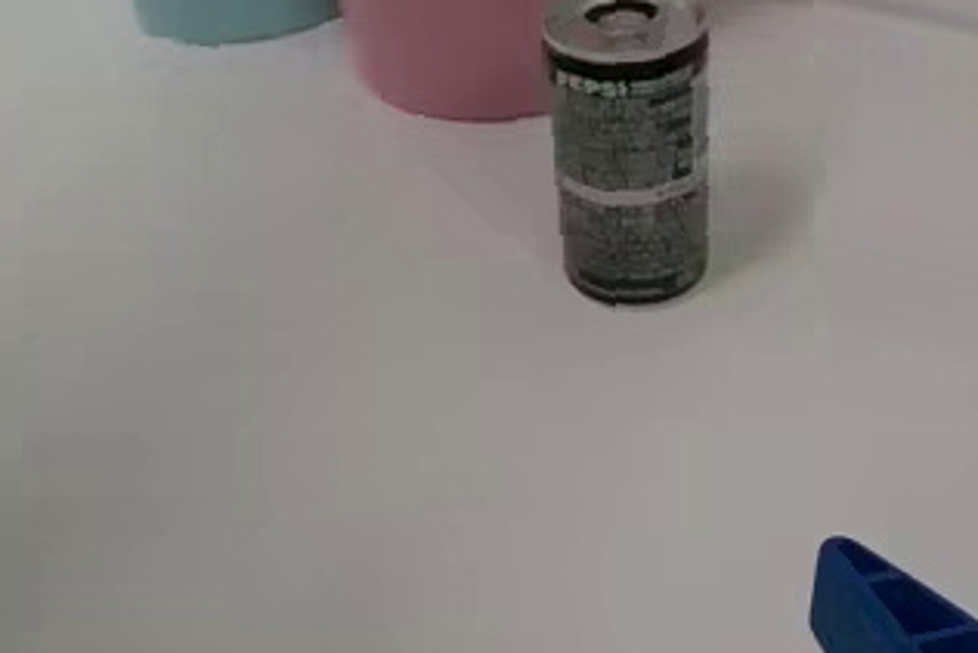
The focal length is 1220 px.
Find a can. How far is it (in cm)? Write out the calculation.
Location: (629, 88)
Edges: (555, 140), (707, 140)
Apparent span = 707 - 555 = 152 px
Real span: about 4.9 cm
Depth = focal length * real span / apparent span = 1220 * 4.9 / 152 = 39.3 cm
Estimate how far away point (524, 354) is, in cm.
42.1
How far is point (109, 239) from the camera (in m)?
0.518
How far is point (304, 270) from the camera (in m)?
0.478
